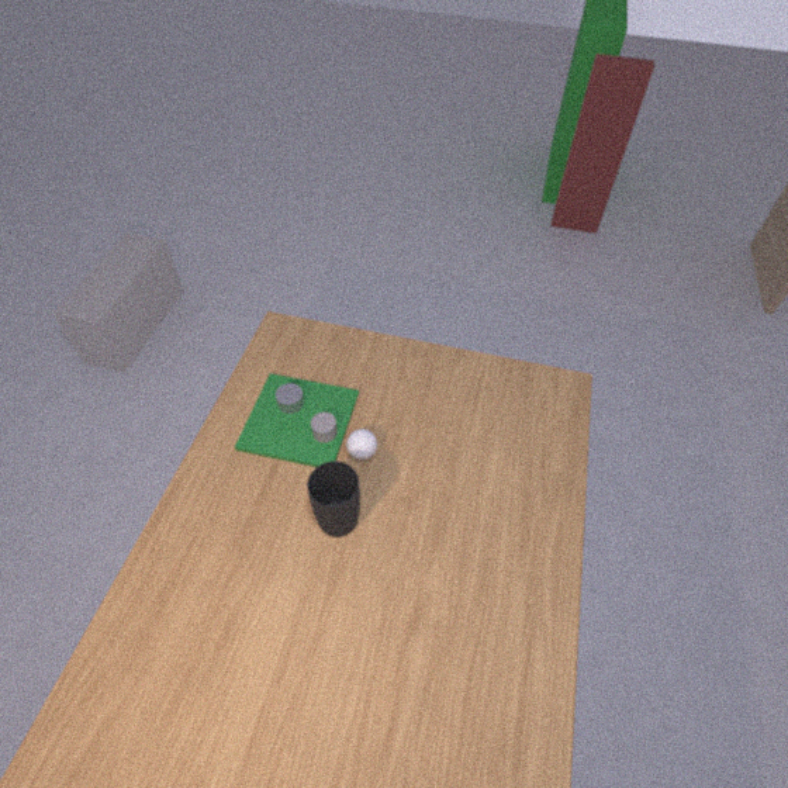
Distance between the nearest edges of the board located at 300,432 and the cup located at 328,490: 60mm
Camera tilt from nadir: 38 deg
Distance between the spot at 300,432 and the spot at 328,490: 157mm
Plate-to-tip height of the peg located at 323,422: 34mm
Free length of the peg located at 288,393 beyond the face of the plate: 32mm
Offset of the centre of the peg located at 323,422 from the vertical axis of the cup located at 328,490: 178mm
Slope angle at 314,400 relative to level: 0 deg
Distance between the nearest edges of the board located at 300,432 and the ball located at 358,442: 17mm
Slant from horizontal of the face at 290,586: 0 deg
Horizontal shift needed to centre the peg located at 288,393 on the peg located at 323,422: 102mm
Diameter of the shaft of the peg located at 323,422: 47mm
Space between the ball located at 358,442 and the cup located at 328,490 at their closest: 75mm
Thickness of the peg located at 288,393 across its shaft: 52mm
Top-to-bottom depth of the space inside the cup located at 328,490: 123mm
